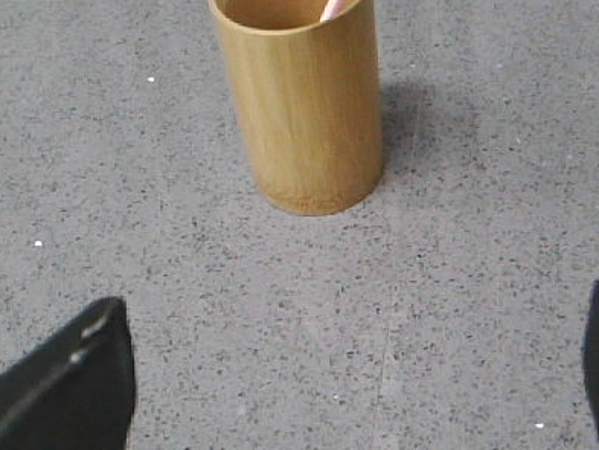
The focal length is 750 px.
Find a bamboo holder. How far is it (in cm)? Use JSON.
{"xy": [302, 73], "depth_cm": 34.7}
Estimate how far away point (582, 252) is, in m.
0.396
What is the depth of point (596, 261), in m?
0.391
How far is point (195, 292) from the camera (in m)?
0.394
